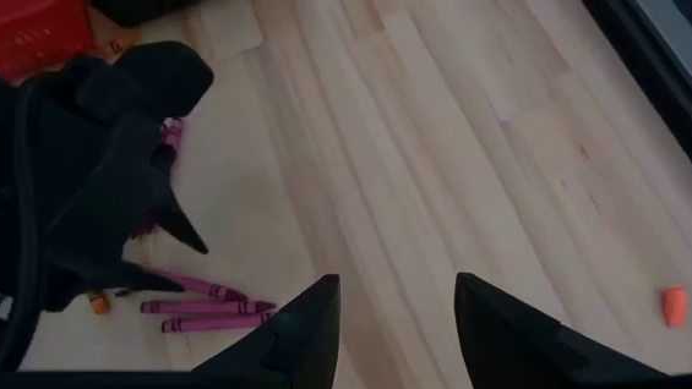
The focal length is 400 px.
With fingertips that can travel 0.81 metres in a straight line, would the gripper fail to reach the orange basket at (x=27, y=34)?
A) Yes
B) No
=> B
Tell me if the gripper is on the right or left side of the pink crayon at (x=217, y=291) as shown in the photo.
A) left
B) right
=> B
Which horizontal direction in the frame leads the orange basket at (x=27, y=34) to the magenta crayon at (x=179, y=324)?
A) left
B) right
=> B
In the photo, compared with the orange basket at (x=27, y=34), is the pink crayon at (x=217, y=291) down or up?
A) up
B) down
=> B
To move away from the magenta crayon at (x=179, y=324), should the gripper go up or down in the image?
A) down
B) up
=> B
